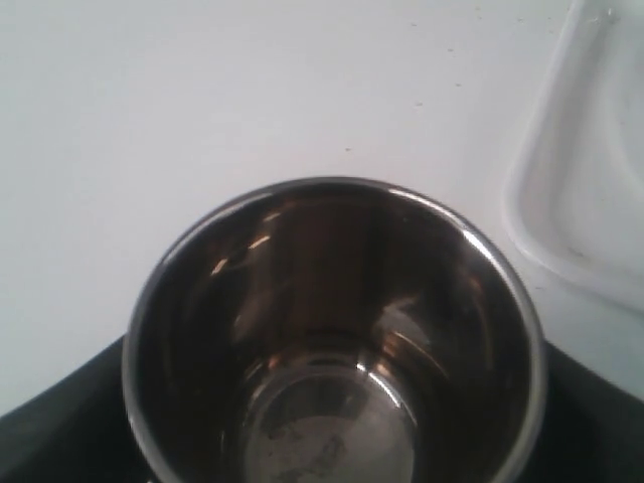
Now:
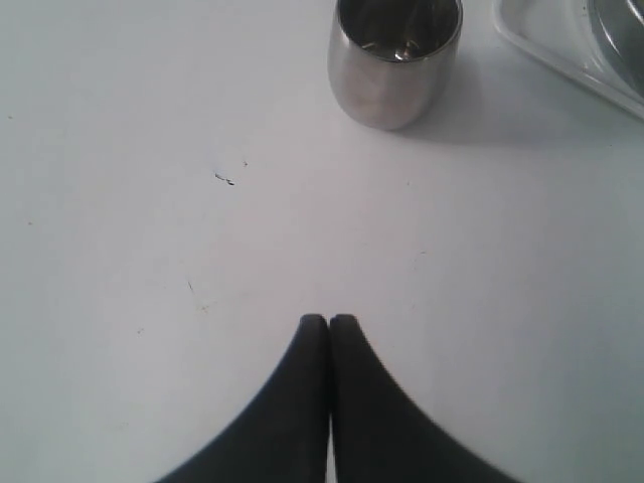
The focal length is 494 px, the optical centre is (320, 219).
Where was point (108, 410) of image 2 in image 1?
out of view
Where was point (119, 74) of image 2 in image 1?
out of view
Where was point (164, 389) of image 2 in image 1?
out of view
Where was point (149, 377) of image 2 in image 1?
out of view
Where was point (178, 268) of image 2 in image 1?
out of view
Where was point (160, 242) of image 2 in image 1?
out of view
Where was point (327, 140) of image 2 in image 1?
out of view
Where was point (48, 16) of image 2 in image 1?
out of view
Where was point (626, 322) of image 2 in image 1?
out of view
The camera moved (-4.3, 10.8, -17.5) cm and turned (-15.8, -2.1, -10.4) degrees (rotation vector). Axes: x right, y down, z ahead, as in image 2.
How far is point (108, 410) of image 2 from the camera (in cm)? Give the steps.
In image 1: out of view, so can't triangulate
Depth ≈ 25.4 cm
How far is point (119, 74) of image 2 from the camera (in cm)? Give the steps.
In image 1: out of view, so can't triangulate
Depth ≈ 33.4 cm
